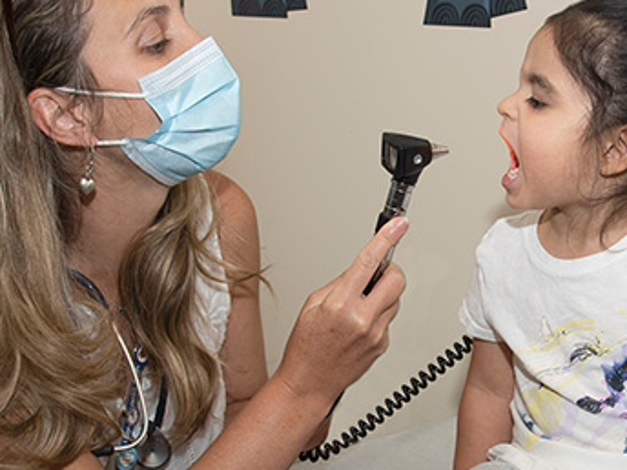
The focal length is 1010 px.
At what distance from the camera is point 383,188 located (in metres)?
2.18

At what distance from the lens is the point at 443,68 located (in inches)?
79.8

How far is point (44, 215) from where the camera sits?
127 cm

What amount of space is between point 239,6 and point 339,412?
0.97m

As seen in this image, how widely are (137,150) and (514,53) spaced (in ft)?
2.93

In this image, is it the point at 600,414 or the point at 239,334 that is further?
the point at 239,334

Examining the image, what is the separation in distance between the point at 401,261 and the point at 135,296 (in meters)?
0.87

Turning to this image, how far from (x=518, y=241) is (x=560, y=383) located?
0.70 feet

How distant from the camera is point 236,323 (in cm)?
153

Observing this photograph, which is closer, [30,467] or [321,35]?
[30,467]

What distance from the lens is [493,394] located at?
143cm

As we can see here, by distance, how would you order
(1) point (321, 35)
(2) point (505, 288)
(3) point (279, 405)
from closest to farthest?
1. (3) point (279, 405)
2. (2) point (505, 288)
3. (1) point (321, 35)

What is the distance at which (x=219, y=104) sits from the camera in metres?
1.34

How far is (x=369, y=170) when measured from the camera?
2204 mm

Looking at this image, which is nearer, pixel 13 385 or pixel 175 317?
pixel 13 385

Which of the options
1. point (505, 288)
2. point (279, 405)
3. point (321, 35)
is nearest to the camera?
point (279, 405)

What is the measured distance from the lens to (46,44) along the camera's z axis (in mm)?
1260

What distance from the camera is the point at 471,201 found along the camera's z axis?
6.65ft

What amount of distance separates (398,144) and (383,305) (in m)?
0.18

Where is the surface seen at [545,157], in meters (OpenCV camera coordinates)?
(0.29, -0.10, 1.24)

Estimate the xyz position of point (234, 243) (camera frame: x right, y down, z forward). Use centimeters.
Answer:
(-12, 1, 154)

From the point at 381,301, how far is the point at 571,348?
31 cm

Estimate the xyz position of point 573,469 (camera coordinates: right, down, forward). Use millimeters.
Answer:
(319, 288, 1223)
